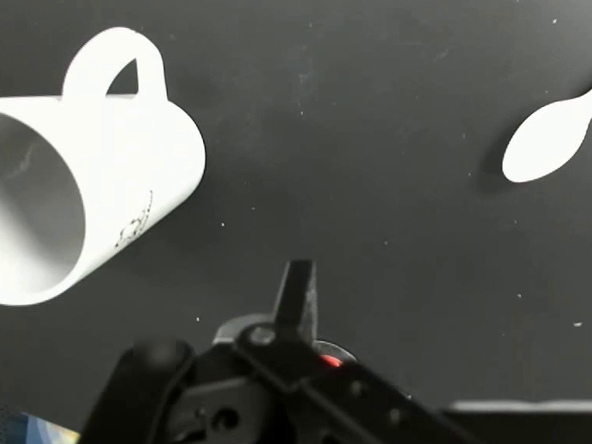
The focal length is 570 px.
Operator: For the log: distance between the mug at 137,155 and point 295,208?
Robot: approximately 11.0 centimeters
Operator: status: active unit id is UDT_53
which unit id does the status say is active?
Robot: the active unit id is UDT_53.
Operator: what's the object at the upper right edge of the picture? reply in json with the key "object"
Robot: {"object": "spoon"}
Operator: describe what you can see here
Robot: a white mug lies on its side on a dark surface at the left, and a white spoon pokes in from the right edge. a black gripper reaches in from the bottom, partly hiding something with a bit of red on it. there are small pale specks scattered over the surface.
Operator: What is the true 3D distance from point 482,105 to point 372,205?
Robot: approximately 8.5 centimeters
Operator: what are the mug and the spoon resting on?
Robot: they're both resting on a dark, flat surface.
